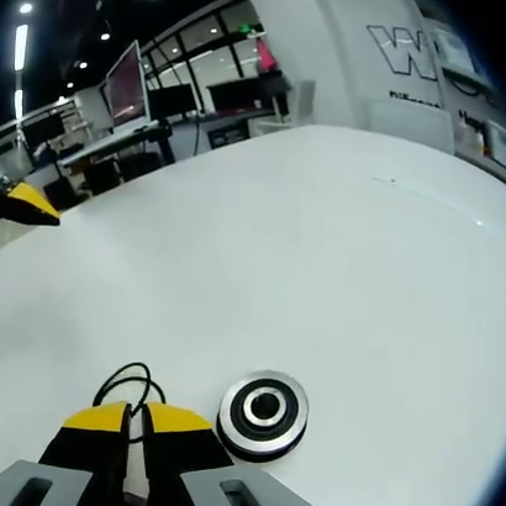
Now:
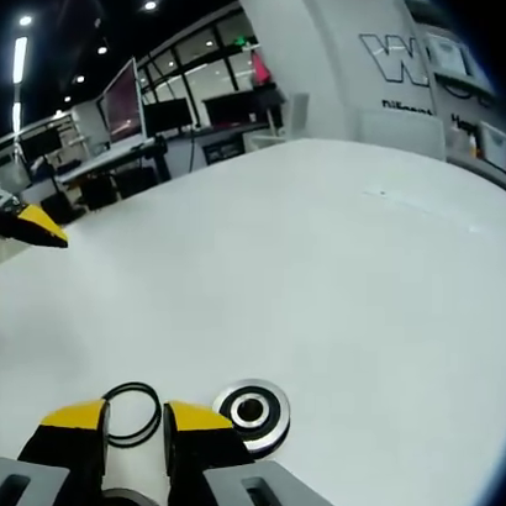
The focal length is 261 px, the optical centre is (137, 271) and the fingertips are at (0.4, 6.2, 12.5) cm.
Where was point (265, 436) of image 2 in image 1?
[282, 436]
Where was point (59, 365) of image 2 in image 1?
[58, 353]
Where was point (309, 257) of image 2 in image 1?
[320, 242]
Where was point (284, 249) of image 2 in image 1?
[294, 233]
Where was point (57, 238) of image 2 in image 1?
[48, 215]
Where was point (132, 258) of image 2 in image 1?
[135, 241]
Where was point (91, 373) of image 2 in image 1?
[92, 359]
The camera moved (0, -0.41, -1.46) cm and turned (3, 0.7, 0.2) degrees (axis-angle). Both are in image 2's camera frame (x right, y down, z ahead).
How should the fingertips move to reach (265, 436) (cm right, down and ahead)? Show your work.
Match in image 1: (282, 436)
Lens distortion: too large to triangulate
Depth ~ 9.2 cm
Right of the camera ~ 5.9 cm
Down from the camera ~ 7.6 cm
Offset = (right, down, depth) - fingertips = (5.9, 7.6, 9.2) - (0.4, 6.2, 12.5) = (5.5, 1.4, -3.3) cm
Would the fingertips close on that exact spot? no
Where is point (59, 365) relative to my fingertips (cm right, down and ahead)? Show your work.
Match in image 1: (58, 353)
Lens distortion: small
Corrected for the turn = (58, 353) rotated by (-3, -0.7, -0.2) degrees = (53, 369)
Shift in x = 53 - 59 = -6 px, too small to triangulate
Depth ~ 20.1 cm
Right of the camera ~ -6.5 cm
Down from the camera ~ 7.9 cm
Offset = (right, down, depth) - fingertips = (-6.5, 7.9, 20.1) - (0.4, 6.2, 12.5) = (-6.9, 1.7, 7.6) cm
Would the fingertips close on that exact spot? no
